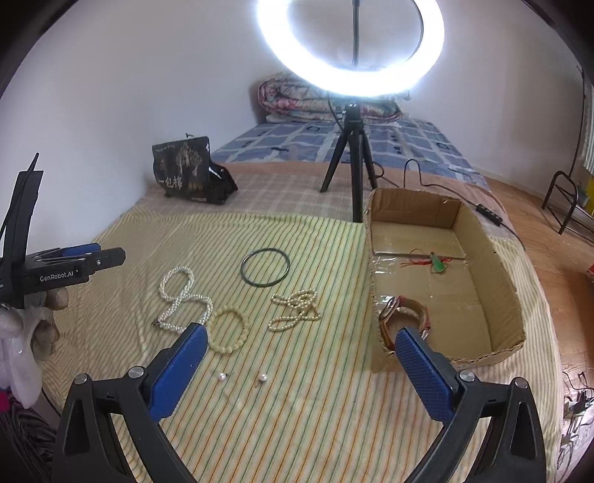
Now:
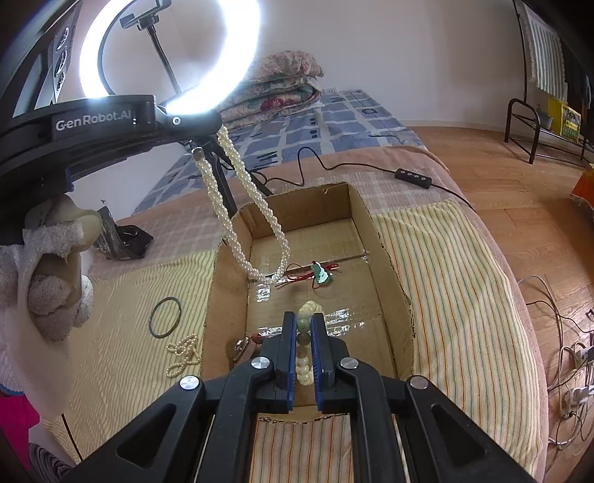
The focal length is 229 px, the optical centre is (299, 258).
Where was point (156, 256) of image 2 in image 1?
[244, 206]
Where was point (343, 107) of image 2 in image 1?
[418, 134]
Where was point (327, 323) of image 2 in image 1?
[445, 301]
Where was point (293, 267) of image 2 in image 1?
[416, 252]
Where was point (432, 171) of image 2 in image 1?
[501, 214]
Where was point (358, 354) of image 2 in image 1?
[468, 328]
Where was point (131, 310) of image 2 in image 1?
[208, 251]
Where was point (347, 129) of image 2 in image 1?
[428, 156]
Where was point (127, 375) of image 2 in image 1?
[197, 321]
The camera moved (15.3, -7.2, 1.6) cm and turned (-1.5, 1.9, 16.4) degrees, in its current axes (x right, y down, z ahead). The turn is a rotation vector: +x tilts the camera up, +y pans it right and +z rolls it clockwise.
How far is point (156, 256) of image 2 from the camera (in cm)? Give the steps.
In image 1: (244, 206)
Lens distortion: too large to triangulate
Estimated depth ≈ 41.2 cm
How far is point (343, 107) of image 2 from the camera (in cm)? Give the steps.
In image 1: (418, 134)
Lens distortion: too large to triangulate
Estimated depth ≈ 85.3 cm
